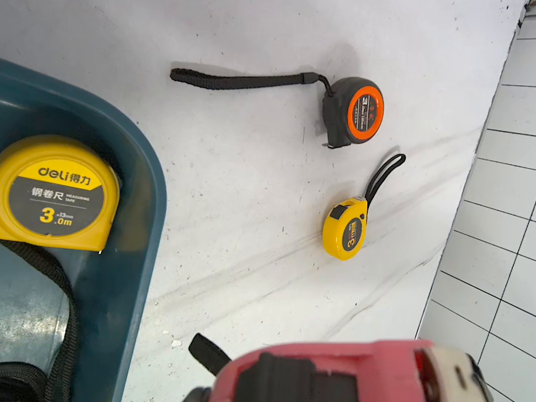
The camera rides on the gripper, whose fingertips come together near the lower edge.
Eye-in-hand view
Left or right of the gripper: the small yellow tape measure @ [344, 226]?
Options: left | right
right
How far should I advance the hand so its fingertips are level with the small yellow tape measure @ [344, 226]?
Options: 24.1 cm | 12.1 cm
24.1 cm
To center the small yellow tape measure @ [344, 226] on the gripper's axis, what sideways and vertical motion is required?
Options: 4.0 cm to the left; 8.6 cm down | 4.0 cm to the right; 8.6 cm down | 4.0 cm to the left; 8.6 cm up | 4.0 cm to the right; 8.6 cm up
4.0 cm to the right; 8.6 cm down
